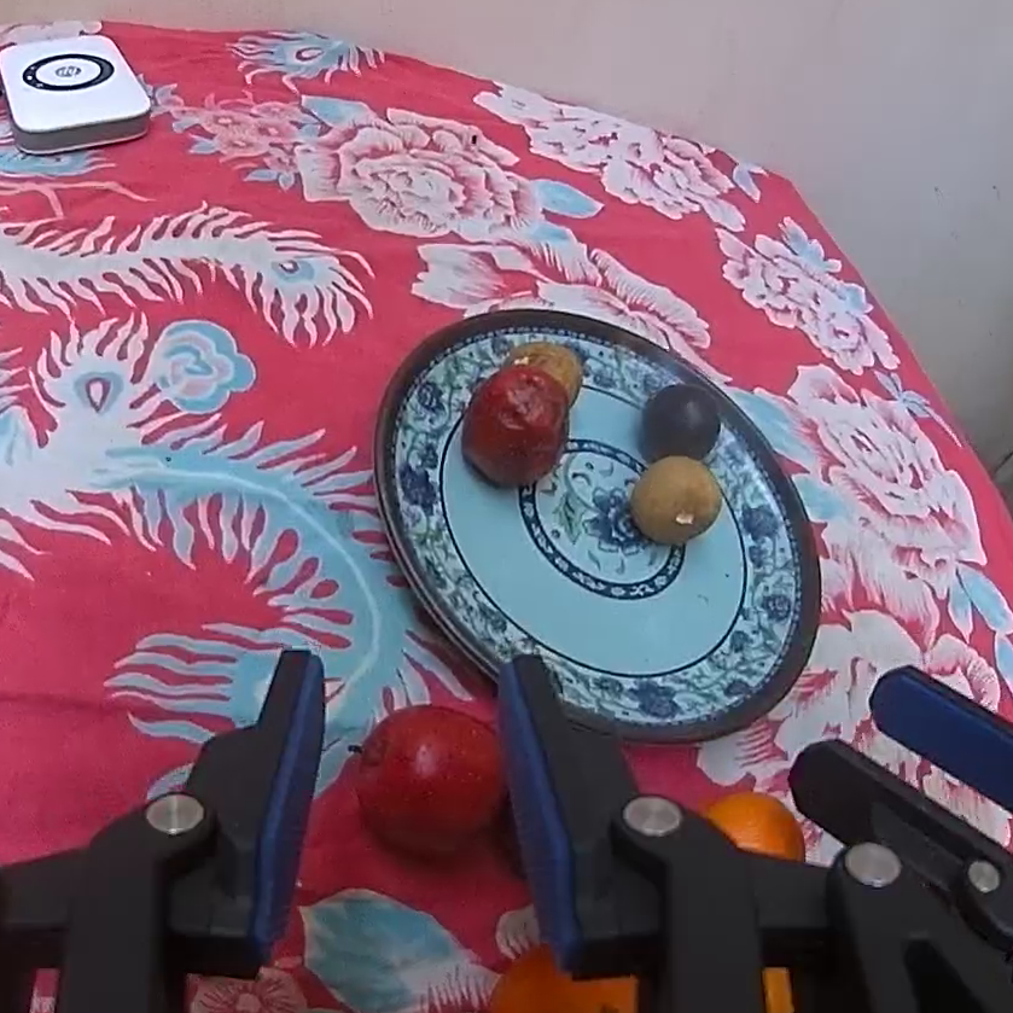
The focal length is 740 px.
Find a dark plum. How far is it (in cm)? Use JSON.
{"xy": [682, 419], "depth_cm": 22.2}
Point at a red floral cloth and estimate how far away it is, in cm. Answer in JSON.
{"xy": [15, 446], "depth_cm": 17.9}
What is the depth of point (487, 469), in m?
0.203
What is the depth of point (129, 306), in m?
0.218
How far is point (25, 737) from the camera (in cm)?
13.9
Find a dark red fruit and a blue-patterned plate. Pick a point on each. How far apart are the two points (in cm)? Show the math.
Dark red fruit: at (514, 426), depth ≈ 19.4 cm
Blue-patterned plate: at (679, 626), depth ≈ 19.9 cm
Gap in the image plane ≈ 7.5 cm
Depth gap = 19.9 - 19.4 = 0.5 cm
Distance = √(gap in the image plane² + depth gap²) = √(7.5² + 0.5²) = 7.5 cm
